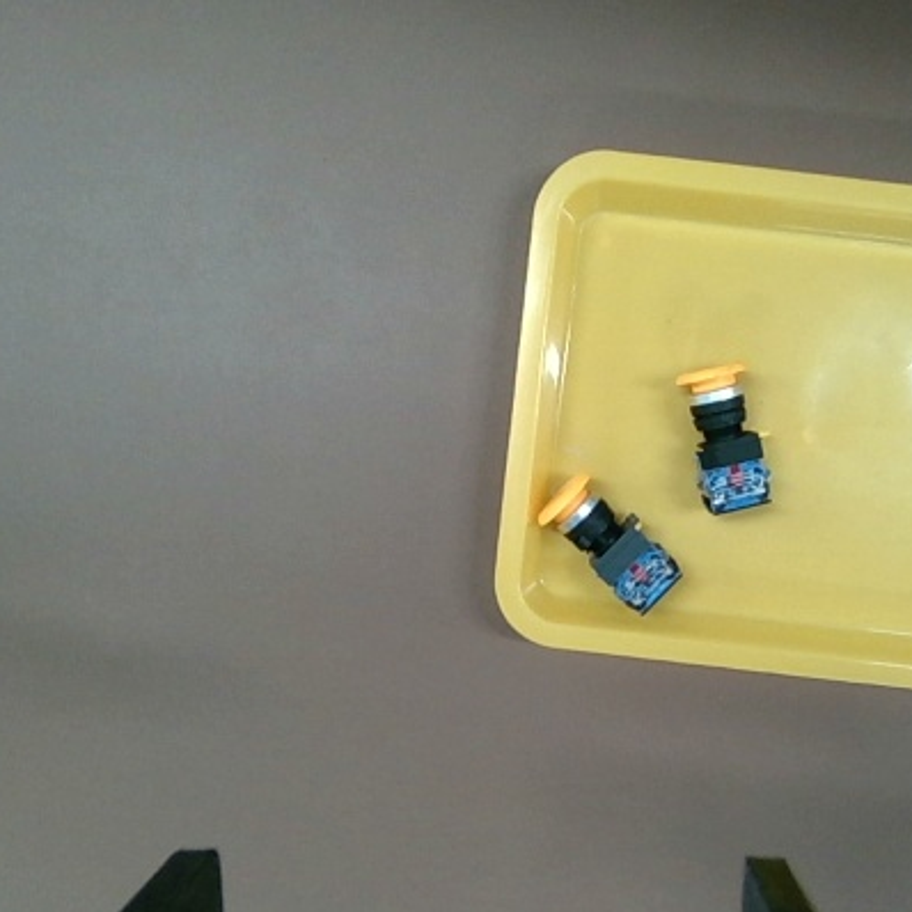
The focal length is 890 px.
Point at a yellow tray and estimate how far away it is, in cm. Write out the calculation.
Location: (908, 553)
Opposite edges: (800, 675), (858, 178)
Size in the image = √((858 - 800)² + (675 - 178)²) = 500 px
True size ≈ 26.4 cm
Depth = focal length · true size / size in the image = 890 · 26.4 / 500 = 47.0 cm
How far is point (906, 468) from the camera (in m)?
0.499
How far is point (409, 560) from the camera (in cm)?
51.6
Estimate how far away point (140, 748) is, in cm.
53.6
